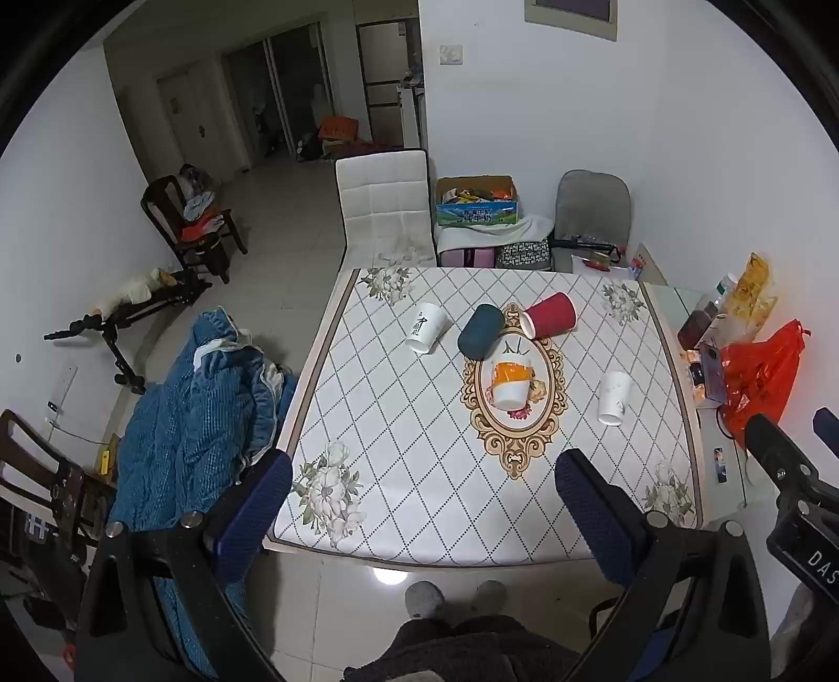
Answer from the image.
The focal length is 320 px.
For the red ribbed cup at (551,313) to end up horizontally centred in the image, which way sideways does it need to move?
left
Keeping the dark teal cup at (481,332) where it is, which way must the plain white cup at (614,397) be moved to reach it, right or left?
left
Quick check: is the dark teal cup at (481,332) more than 2 inches wide?
yes
